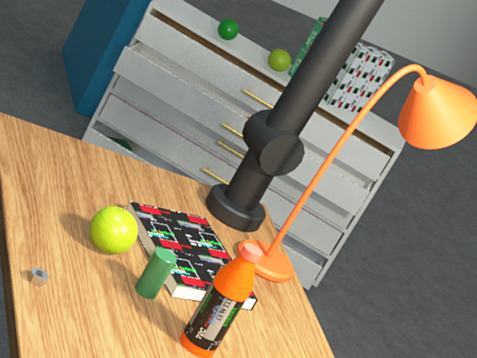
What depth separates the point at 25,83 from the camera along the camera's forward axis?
424.7 cm

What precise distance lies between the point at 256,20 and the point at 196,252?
14.583ft

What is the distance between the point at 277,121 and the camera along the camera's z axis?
2211 mm

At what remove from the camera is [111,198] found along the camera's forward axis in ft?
6.998

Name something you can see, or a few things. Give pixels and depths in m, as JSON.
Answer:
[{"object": "bottle", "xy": [220, 303], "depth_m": 1.787}, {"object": "cylinder", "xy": [155, 273], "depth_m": 1.877}]

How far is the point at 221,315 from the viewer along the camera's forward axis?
1793 mm

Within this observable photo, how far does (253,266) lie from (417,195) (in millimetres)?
3551

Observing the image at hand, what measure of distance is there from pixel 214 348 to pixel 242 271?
0.136 metres

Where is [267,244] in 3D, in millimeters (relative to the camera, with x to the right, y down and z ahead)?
(52, 119, 2238)

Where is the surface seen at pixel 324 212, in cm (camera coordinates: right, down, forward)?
(27.3, 10.5, 388.8)

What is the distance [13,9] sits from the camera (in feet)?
15.765

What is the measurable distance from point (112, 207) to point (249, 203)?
396 mm

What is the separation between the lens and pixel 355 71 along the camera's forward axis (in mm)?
3777

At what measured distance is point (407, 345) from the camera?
3.937 metres

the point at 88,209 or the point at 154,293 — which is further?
the point at 88,209

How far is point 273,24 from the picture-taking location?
21.253 ft

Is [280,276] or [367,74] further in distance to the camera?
[367,74]

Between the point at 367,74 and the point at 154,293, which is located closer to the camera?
the point at 154,293
